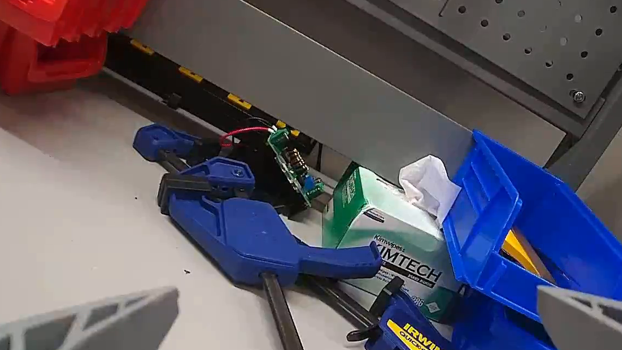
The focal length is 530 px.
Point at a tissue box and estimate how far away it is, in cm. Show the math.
Position in the image: (370, 211)
Edges: (370, 295), (415, 207)
Size in pixels = sqrt((415 - 370)**2 + (295 - 207)**2) = 99 px
Real size ~ 8.6 cm
Distance from the camera = focal length * real size / size in pixels = 530 * 8.6 / 99 = 46.0 cm
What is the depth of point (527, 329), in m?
0.363
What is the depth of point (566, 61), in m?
0.510
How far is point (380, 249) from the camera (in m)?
0.445
